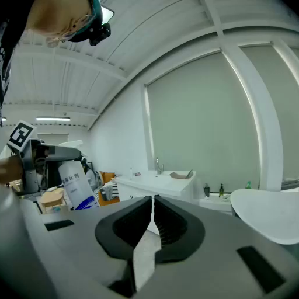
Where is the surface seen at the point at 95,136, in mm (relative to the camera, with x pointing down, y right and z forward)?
(-577, -2451, 3710)

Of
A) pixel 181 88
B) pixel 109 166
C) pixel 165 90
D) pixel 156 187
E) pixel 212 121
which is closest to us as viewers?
pixel 156 187

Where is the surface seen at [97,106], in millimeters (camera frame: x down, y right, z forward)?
(-1463, -1770, 2580)

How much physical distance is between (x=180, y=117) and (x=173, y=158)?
2.100 ft

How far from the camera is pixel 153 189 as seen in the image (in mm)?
779

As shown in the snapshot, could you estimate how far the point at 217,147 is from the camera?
898 mm

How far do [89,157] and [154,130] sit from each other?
150.60 inches

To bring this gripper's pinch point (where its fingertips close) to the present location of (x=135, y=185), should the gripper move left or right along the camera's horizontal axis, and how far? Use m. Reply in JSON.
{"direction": "left", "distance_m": 0.165}

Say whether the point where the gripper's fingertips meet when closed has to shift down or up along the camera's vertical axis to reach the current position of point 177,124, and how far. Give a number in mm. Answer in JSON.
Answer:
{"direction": "up", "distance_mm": 437}

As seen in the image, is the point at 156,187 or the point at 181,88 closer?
the point at 156,187

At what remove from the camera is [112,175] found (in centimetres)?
219.5

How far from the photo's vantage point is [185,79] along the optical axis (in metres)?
1.084

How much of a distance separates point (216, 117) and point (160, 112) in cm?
89.0

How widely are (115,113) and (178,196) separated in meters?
2.400

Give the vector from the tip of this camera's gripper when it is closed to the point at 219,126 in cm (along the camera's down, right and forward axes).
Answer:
(-34.2, 84.1, 75.4)

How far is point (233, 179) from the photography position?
2.509 feet

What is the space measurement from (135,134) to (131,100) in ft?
2.519

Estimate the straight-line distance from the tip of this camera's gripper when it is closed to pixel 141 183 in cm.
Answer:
87.0

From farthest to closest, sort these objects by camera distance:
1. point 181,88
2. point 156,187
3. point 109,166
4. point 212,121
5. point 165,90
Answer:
point 109,166 > point 165,90 > point 181,88 > point 212,121 > point 156,187

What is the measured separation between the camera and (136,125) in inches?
64.86

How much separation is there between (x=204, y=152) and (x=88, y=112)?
11.364 ft

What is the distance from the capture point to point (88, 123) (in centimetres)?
367.2

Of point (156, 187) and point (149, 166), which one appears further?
point (149, 166)

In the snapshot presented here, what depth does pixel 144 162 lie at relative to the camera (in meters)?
1.558

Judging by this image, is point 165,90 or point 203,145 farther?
point 165,90

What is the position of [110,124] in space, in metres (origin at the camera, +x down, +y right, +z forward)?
(-0.763, -1.171, 2.497)

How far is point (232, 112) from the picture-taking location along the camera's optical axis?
734 millimetres
